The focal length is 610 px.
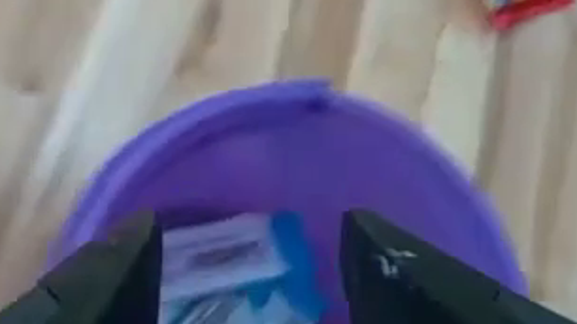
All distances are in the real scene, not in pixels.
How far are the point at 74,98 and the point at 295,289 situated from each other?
0.128m

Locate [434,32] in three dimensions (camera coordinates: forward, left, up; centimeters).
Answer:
(36.4, -8.3, 7.5)

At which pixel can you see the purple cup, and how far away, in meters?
(425, 194), 0.209 meters

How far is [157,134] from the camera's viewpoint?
162mm

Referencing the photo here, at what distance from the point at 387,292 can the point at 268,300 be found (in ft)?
0.586

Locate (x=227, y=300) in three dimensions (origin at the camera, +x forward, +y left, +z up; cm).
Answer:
(25.5, 2.6, -5.7)

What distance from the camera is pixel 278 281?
0.264m

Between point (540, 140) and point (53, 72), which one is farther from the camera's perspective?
point (540, 140)

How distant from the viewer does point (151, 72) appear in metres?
0.284

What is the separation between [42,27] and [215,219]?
0.118 m

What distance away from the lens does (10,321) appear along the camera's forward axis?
0.062 metres

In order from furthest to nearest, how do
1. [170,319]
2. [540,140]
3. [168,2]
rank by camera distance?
[540,140] > [168,2] > [170,319]

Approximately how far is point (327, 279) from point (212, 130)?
0.118 metres

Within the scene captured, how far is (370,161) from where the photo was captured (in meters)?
0.209

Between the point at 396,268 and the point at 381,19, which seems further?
the point at 381,19

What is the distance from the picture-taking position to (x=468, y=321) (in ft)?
0.231

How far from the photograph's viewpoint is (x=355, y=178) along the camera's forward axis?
220mm

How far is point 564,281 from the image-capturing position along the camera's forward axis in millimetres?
366
